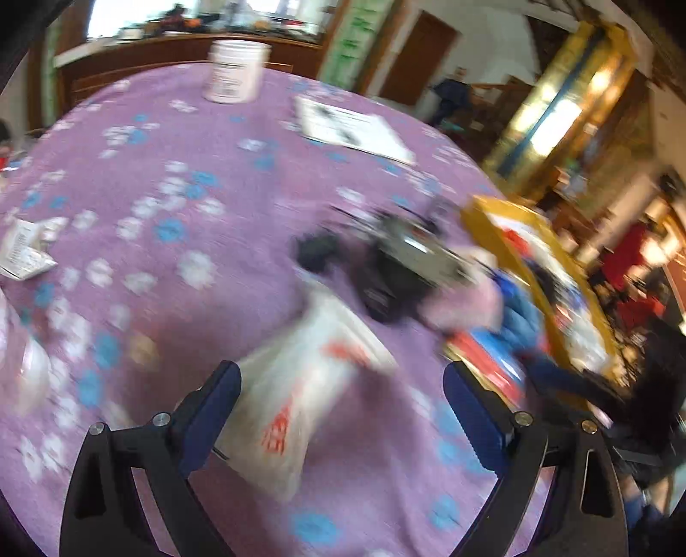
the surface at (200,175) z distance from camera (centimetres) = 20
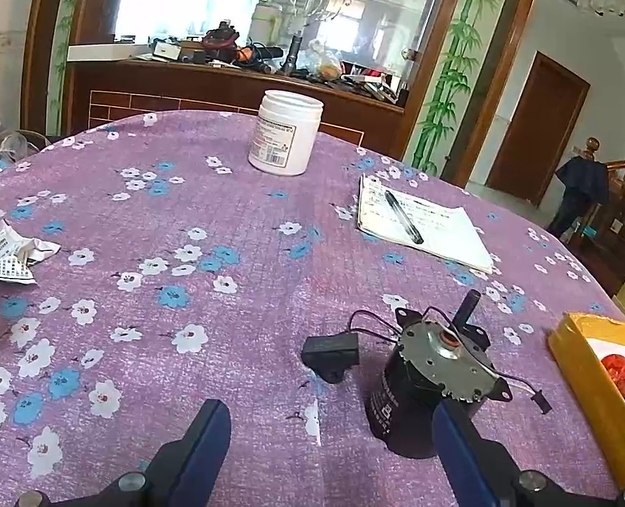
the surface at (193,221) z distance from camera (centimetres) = 35
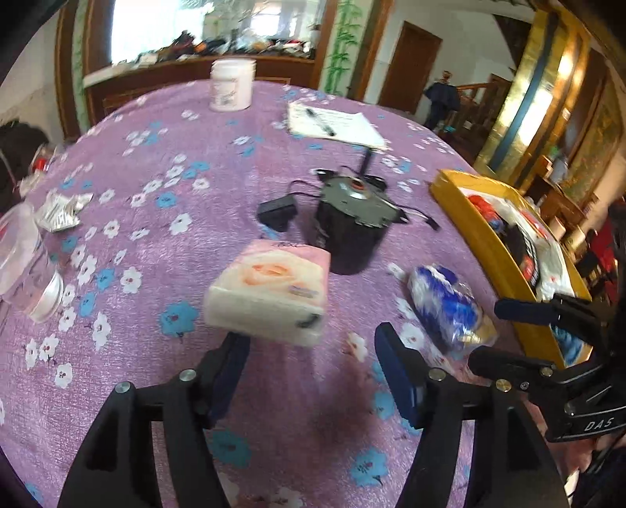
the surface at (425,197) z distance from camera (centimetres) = 30
